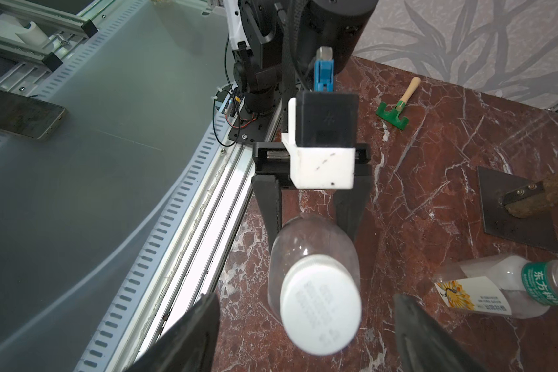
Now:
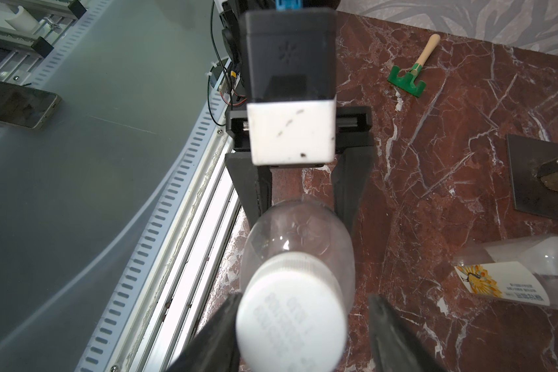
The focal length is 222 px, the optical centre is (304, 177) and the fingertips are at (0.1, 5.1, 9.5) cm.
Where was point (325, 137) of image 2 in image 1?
[348, 172]
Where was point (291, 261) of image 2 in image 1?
[319, 260]
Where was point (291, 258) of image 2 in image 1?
[318, 258]
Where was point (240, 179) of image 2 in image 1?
[262, 198]
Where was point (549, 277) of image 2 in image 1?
[512, 291]
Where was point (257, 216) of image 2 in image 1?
[276, 229]
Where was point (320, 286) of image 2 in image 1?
[344, 277]
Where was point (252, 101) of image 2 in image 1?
[300, 146]
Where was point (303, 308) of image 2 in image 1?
[331, 293]
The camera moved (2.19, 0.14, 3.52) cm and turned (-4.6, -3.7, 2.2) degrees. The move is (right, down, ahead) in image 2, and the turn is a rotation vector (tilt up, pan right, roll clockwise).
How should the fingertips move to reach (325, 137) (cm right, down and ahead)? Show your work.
Same point in image 1: (348, 172)
Lens distortion: small
Without the rotation = (348, 172) rotated by (4.6, 3.7, -2.2) degrees = (363, 152)
Disparity in x = 363 - 325 = 38 px
Pixels from centre = 363 - 304 = 59 px
Depth = (focal length · move right - pixels from centre · move ahead) / disparity = (222 · 2.19 - 59 · 3.52) / 38 = (486.18 - 207.68) / 38 = 278.5 / 38 = 7.3 cm
Right of the camera = (x - centre x) · depth / focal length = (325 - 304) · 7.3 / 222 = 0.7 cm
Down from the camera = (y - centre y) · depth / focal length = (137 - 177) · 7.3 / 222 = -1.3 cm
Offset = (right, down, depth) - fingertips = (0.7, -1.3, 7.3) - (0.1, 5.1, 9.5) = (0.6, -6.4, -2.2) cm
Would closing now pinch that exact spot? no
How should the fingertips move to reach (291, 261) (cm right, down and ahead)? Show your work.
Same point in image 1: (319, 260)
Lens distortion: small
Without the rotation = (319, 260) rotated by (4.6, 3.7, -2.2) degrees = (336, 240)
Disparity in x = 336 - 291 = 45 px
Pixels from centre = 336 - 304 = 32 px
Depth = (focal length · move right - pixels from centre · move ahead) / disparity = (222 · 2.19 - 32 · 3.52) / 45 = (486.18 - 112.64) / 45 = 373.54 / 45 = 8.3 cm
Right of the camera ≈ -0.5 cm
Down from the camera ≈ 2.9 cm
Offset = (right, down, depth) - fingertips = (-0.5, 2.9, 8.3) - (0.1, 5.1, 9.5) = (-0.6, -2.2, -1.2) cm
Would closing now pinch that exact spot? no
